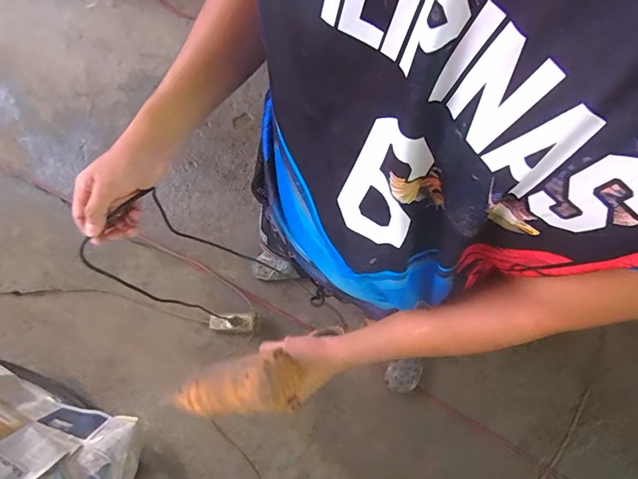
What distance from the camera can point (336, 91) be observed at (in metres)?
0.284

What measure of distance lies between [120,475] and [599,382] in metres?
1.414

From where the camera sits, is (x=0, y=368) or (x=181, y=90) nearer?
(x=181, y=90)

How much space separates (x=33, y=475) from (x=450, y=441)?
107.6cm

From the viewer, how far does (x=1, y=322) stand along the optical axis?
4.213ft

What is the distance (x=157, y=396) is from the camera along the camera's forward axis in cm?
123.2

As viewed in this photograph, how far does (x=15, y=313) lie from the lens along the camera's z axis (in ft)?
4.218

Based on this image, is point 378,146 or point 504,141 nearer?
point 504,141

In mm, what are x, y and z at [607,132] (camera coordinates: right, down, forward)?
(126, -47, 178)

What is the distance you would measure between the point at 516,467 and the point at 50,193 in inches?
69.51

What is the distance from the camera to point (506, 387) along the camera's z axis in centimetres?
131.1

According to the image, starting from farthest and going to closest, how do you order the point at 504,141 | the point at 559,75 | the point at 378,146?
the point at 378,146, the point at 504,141, the point at 559,75

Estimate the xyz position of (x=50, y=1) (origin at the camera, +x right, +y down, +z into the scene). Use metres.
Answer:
(-1.029, -0.910, 1.558)

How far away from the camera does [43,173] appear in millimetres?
1441

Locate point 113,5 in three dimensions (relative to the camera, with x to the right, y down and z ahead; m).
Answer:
(-0.792, -0.900, 1.567)

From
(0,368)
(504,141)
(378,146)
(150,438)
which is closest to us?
(504,141)

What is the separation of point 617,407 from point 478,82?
59.74 inches

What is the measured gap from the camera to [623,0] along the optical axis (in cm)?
14.9

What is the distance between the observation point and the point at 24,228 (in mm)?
1355

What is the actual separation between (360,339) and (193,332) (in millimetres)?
936

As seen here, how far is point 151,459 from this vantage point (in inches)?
46.51

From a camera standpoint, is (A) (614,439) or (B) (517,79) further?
(A) (614,439)

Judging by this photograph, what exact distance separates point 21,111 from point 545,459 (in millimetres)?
2122
